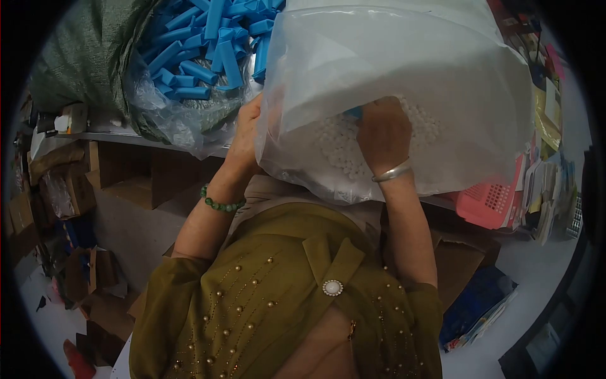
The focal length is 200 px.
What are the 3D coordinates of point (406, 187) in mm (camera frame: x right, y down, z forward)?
(131, -10, 217)

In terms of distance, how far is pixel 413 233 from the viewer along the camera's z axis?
0.761 ft

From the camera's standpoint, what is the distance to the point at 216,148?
10.91 inches

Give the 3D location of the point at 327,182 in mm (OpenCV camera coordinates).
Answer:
(40, -20, 300)

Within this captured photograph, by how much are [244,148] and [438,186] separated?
296mm

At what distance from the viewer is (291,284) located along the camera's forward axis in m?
0.19

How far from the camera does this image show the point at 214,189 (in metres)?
0.24

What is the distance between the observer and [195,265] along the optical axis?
0.759ft

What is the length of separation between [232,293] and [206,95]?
324mm

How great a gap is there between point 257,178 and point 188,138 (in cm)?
19.4

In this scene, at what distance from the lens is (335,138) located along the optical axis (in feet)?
1.00

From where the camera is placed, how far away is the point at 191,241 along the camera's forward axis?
0.25 m

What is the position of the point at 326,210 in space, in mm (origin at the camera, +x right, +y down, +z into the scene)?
(46, 27, 348)

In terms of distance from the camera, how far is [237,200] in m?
0.27

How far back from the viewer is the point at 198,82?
0.28 meters
